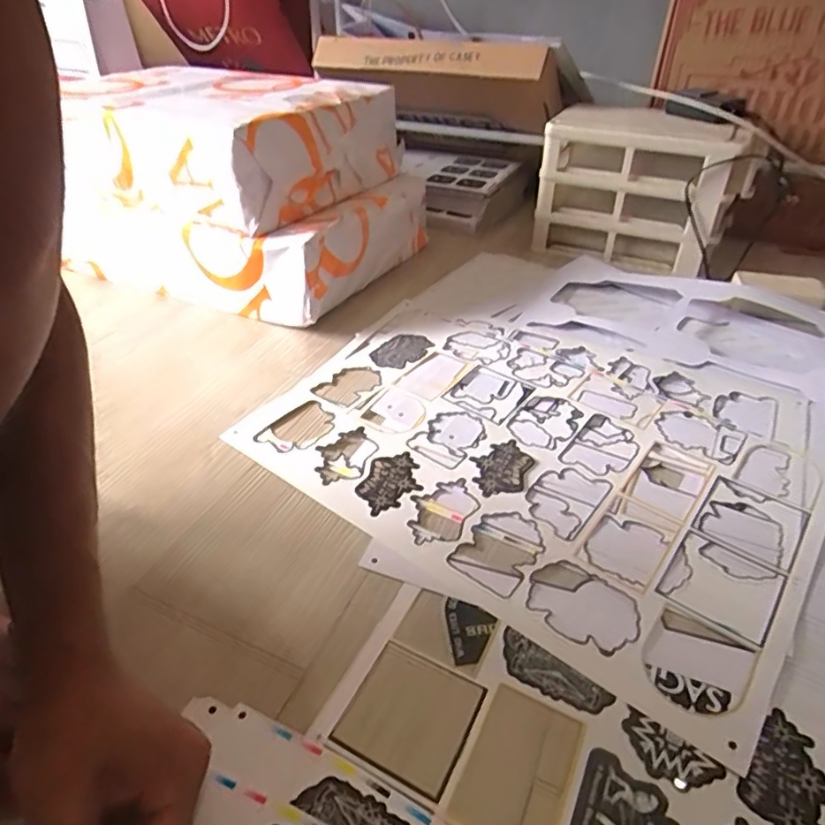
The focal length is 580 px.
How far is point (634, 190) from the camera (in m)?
0.798
